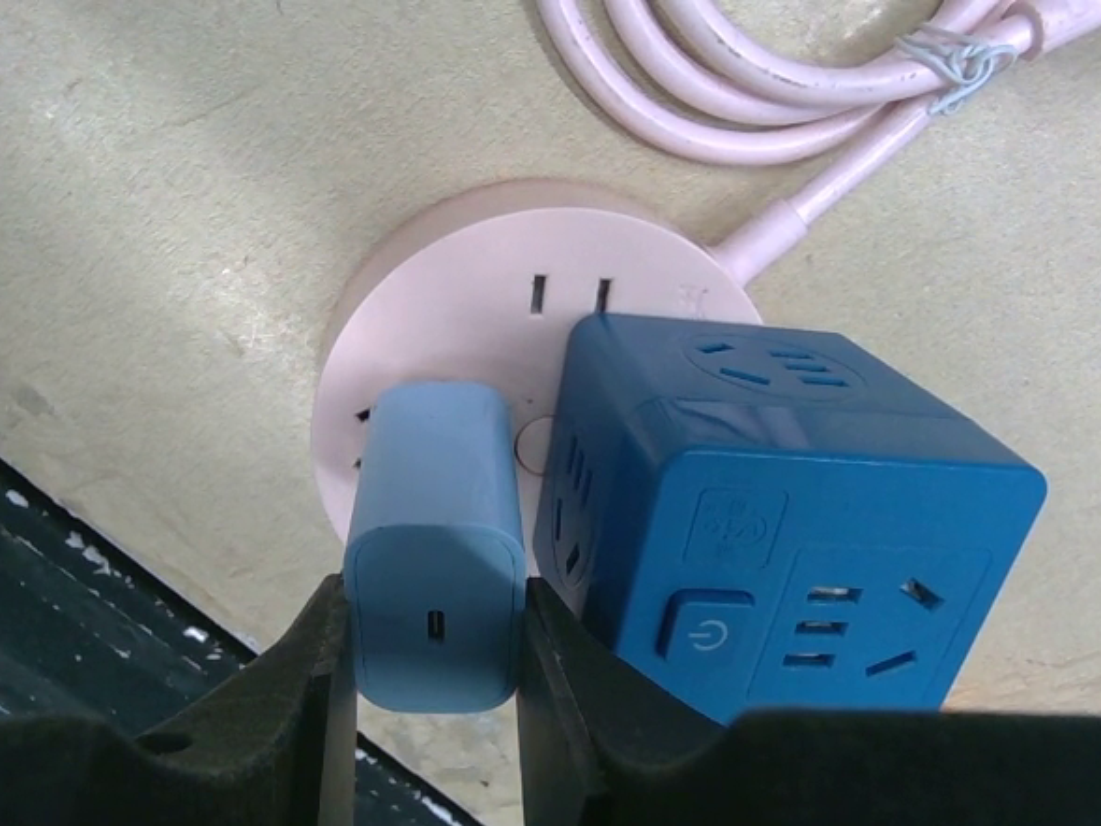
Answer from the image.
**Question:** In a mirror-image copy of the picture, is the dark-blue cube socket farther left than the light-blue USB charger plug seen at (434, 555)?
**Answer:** yes

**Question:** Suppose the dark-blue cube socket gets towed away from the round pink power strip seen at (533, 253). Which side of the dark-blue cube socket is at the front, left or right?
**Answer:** right

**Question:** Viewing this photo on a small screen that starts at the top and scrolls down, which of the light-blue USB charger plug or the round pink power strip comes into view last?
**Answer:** the light-blue USB charger plug

